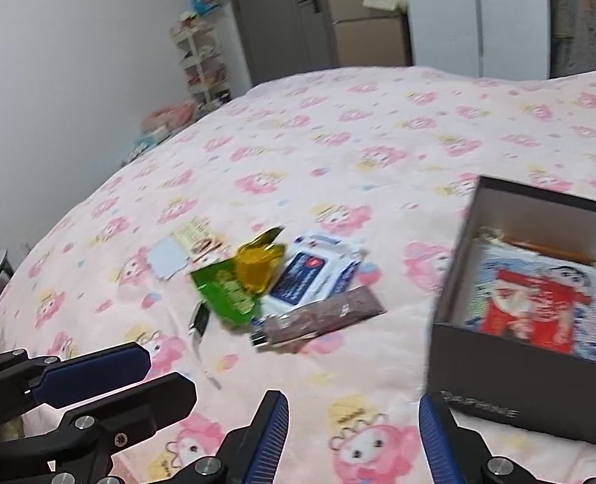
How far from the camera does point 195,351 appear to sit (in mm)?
380

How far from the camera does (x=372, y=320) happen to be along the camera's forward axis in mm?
353

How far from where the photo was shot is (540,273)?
0.997ft

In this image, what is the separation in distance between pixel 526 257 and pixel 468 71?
1.796 m

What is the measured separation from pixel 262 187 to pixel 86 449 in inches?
23.36

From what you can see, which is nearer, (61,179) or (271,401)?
(271,401)

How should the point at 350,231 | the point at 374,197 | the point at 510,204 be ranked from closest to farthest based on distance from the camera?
the point at 510,204 → the point at 350,231 → the point at 374,197

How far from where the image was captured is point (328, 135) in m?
0.788

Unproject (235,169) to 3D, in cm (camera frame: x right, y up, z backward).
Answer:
(-13.6, 15.7, -73.9)

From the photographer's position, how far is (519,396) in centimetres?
20.6

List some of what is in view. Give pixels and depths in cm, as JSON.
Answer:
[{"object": "brown sachet", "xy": [322, 319], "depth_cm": 36.1}, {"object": "dark open box", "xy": [557, 397], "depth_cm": 18.5}, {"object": "cartoon packet", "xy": [540, 300], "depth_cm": 27.7}, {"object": "green packet", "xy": [227, 292], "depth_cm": 43.3}, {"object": "blue-white wipes pack", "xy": [308, 271], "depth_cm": 42.7}]

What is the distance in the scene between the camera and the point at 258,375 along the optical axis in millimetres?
335

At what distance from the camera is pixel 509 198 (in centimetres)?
35.4

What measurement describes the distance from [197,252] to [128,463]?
12.54 inches

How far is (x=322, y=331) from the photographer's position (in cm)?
35.9

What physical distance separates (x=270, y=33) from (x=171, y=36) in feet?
2.674

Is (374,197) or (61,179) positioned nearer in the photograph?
(374,197)

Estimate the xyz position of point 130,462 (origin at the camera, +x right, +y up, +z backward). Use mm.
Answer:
(-179, -206, -272)
